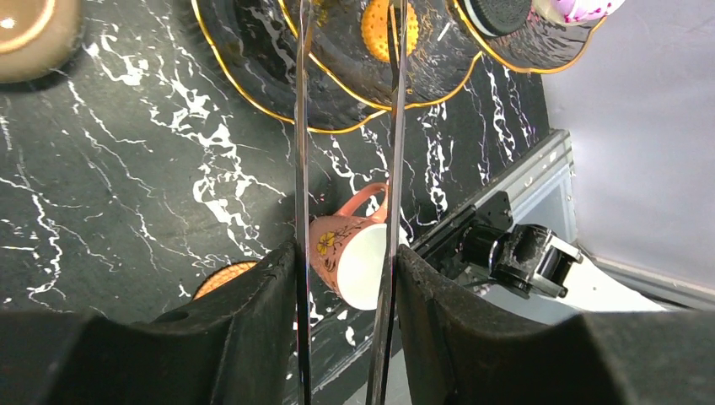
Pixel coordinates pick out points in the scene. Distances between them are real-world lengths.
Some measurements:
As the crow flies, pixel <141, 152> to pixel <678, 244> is 79.1 cm.
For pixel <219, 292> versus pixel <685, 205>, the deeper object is pixel <685, 205>.
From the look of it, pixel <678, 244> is 60.3 cm from the camera.
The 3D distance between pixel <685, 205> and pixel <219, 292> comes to 72.8 cm.
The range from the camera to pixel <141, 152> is 30.4 cm.
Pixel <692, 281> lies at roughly 62.0 cm from the camera.
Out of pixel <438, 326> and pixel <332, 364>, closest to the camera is pixel <438, 326>.
